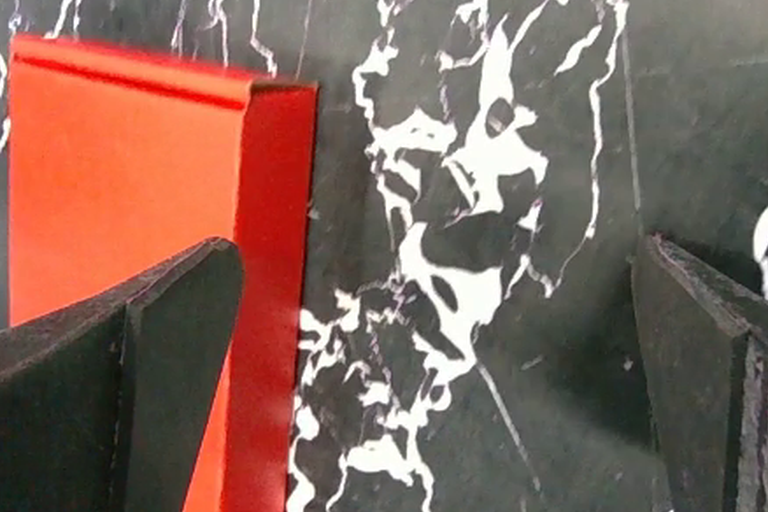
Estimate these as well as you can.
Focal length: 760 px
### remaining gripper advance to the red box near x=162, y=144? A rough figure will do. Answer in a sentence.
The approach-axis offset between the TCP and the red box near x=162, y=144 is 0.03 m.

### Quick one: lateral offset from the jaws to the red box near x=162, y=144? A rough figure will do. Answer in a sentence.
The side-to-side move that centers the gripper on the red box near x=162, y=144 is 0.06 m to the left.

